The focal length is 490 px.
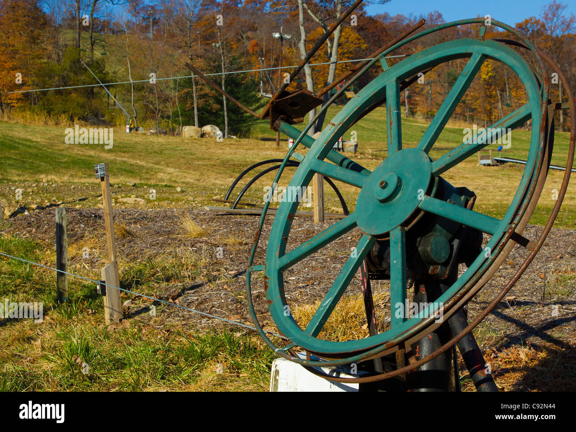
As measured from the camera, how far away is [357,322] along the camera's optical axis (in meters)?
4.51

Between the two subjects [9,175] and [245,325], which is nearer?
[245,325]

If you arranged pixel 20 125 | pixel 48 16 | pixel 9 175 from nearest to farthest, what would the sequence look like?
pixel 9 175 → pixel 20 125 → pixel 48 16

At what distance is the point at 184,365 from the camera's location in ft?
13.1

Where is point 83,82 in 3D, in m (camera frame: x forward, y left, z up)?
(35.20, 14.64, 9.53)

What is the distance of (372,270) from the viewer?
9.08 ft

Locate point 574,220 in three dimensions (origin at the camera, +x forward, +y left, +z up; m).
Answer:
(12.21, -7.11, -0.11)

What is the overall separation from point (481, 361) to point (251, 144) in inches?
1144

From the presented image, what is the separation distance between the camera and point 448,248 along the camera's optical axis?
2.40 meters

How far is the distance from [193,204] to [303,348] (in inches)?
395

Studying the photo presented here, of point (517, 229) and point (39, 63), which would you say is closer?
point (517, 229)

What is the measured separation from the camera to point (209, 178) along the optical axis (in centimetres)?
1934

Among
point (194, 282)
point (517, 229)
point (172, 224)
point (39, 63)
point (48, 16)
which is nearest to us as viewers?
point (517, 229)

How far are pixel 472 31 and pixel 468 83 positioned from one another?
186 feet

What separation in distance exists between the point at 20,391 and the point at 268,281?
2.35 m

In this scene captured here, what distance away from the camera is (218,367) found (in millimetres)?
3952

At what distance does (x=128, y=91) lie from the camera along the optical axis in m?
37.8

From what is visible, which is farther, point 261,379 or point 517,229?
point 261,379

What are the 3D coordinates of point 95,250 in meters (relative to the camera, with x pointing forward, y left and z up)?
(7.43, 2.91, -0.53)

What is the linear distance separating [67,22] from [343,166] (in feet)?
197

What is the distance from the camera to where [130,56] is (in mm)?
40013

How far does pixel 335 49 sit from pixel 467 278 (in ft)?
60.8

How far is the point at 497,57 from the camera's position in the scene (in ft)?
7.13
